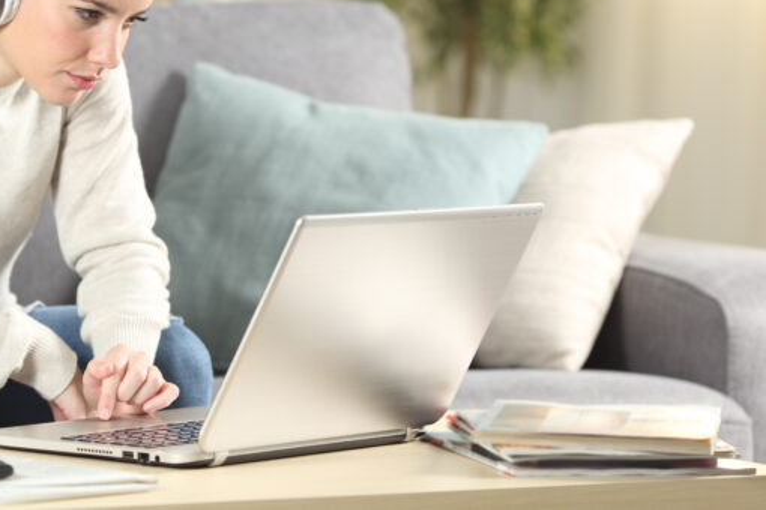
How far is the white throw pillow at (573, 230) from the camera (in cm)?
455.5
